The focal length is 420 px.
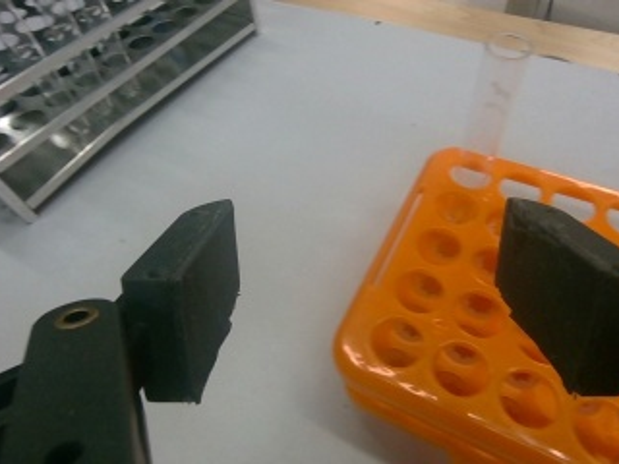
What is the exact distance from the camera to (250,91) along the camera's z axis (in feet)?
1.07

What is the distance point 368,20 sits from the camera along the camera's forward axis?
0.38 m

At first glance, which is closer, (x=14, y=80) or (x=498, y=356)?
(x=498, y=356)

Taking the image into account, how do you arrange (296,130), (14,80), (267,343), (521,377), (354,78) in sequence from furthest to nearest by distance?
1. (354,78)
2. (296,130)
3. (14,80)
4. (267,343)
5. (521,377)

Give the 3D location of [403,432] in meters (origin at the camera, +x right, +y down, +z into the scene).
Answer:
(0.039, 0.083, 0.171)

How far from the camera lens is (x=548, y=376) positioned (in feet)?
0.43

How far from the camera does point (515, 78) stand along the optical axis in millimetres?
139

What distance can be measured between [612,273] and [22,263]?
0.909 ft

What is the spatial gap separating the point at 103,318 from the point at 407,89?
289 millimetres

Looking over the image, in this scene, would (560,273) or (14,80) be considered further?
(14,80)

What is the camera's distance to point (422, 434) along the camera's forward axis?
0.15 metres

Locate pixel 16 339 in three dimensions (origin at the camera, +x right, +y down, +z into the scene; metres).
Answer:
(-0.145, 0.053, 0.217)

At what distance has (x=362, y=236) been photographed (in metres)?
0.23

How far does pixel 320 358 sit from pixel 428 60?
255 mm

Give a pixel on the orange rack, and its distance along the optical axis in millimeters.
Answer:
(471,339), 142 millimeters

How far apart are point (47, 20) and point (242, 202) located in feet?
0.53

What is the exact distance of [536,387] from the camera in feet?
0.43

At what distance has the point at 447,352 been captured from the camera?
0.14 metres
